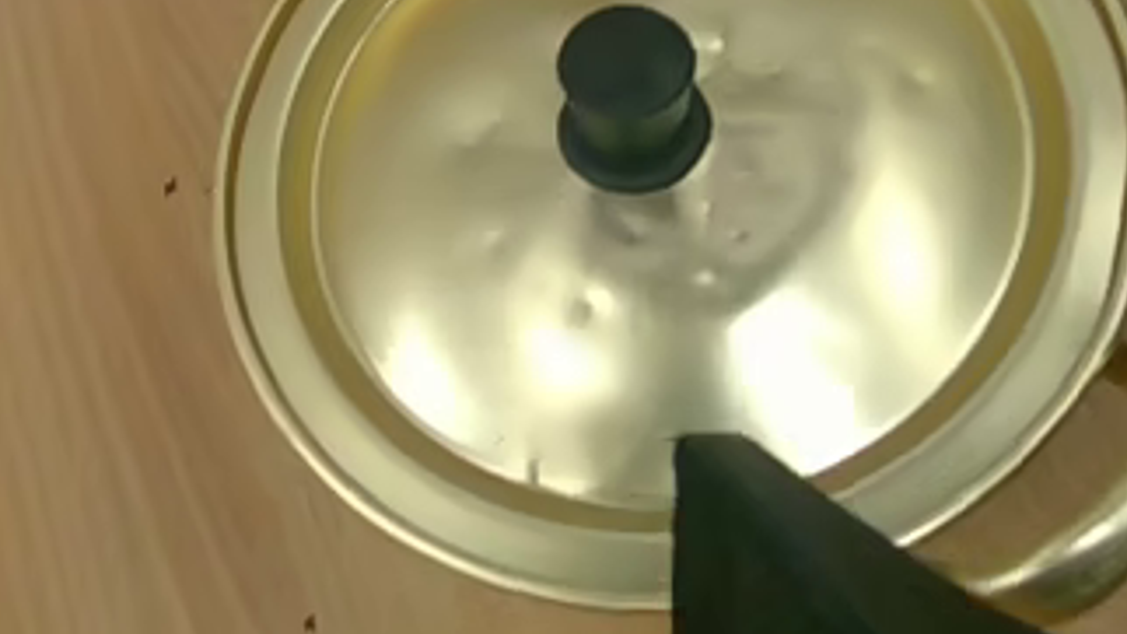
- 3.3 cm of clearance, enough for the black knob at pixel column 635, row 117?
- Yes.
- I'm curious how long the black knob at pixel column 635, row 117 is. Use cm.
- 3.3 cm.
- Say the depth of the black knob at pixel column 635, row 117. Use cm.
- 22.6 cm.
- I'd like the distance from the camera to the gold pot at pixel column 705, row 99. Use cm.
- 25.0 cm.
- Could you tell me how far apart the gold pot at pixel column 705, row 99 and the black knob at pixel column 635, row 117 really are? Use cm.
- 3.0 cm.
